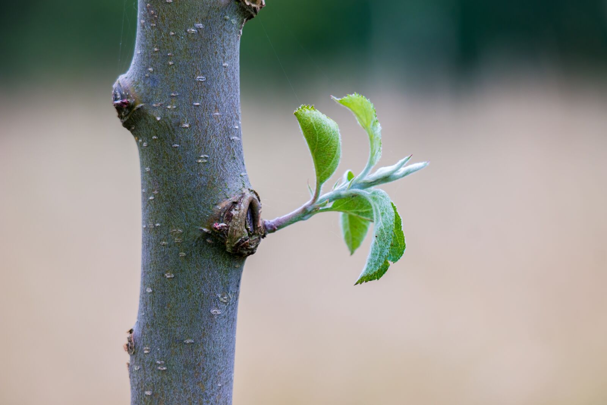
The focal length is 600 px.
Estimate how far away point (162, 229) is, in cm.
18.5
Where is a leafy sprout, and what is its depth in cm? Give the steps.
Pixel: (353, 186)
Opposite edges: (334, 97), (382, 274)
Span in pixels = sqrt((382 - 334)^2 + (274 - 97)^2) = 183 px
Actual span: about 6.2 cm
Depth = focal length * actual span / span in pixels = 600 * 6.2 / 183 = 20.3 cm
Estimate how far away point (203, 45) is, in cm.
18.4
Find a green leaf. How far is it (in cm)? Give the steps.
Pixel: (381, 236)
Opposite edges: (375, 279), (384, 191)
Span in pixels = sqrt((384 - 375)^2 + (279 - 191)^2) = 88 px
Actual span: about 2.8 cm
Depth = focal length * actual span / span in pixels = 600 * 2.8 / 88 = 19.1 cm
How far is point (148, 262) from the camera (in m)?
0.188
